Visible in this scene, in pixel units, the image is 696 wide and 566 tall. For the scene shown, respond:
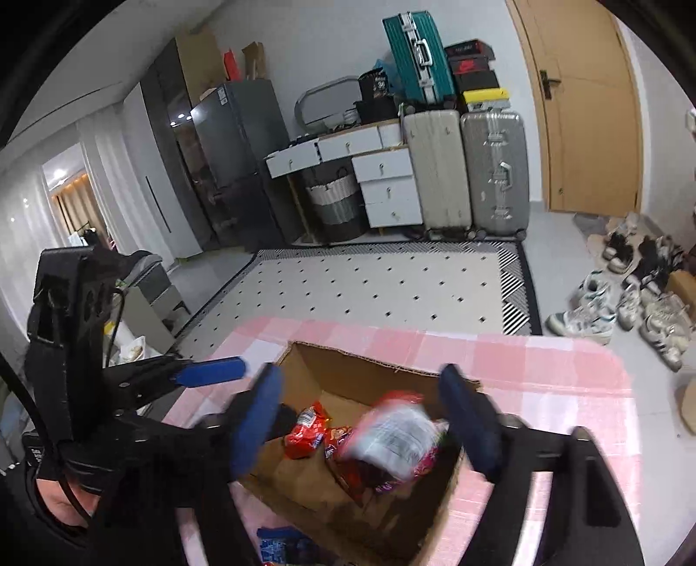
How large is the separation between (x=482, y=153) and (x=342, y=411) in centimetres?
139.3

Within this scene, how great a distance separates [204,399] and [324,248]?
1533 millimetres

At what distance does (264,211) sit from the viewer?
1774 millimetres

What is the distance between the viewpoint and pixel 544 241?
1279 millimetres

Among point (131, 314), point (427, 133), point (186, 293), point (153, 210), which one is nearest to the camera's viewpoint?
point (131, 314)

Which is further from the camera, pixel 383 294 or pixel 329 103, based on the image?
pixel 329 103

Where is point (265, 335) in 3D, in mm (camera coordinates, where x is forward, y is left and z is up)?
(449, 168, -63)

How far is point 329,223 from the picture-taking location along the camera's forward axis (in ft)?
5.695

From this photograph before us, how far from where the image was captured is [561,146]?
1.243 metres

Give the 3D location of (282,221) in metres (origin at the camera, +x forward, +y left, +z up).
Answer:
(1.845, 0.573, 0.575)

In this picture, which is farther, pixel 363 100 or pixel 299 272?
pixel 299 272

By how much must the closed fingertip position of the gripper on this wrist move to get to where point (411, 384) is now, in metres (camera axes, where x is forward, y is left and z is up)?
(0.089, -0.042, -0.036)

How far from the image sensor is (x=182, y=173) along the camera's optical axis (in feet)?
6.125

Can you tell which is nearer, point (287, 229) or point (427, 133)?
point (427, 133)

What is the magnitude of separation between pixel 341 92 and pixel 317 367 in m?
1.914

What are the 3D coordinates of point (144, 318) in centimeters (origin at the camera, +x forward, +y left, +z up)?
(96.3, 103.2, -8.8)

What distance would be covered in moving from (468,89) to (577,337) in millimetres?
1333

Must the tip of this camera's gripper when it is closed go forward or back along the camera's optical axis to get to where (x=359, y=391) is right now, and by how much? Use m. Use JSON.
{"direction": "forward", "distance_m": 0.145}

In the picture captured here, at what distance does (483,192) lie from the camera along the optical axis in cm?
127.2

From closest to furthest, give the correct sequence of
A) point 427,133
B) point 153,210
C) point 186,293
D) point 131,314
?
point 131,314, point 427,133, point 186,293, point 153,210

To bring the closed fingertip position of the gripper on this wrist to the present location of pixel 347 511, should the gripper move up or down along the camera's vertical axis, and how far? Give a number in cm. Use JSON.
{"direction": "down", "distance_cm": 16.7}

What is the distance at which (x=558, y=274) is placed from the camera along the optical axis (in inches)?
40.51

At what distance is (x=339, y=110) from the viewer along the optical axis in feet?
5.048

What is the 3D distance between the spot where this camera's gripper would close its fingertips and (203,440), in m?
0.083

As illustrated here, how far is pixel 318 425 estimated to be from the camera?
264 mm

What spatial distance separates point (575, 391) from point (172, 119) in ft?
9.334

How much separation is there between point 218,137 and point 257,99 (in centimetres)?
39.7
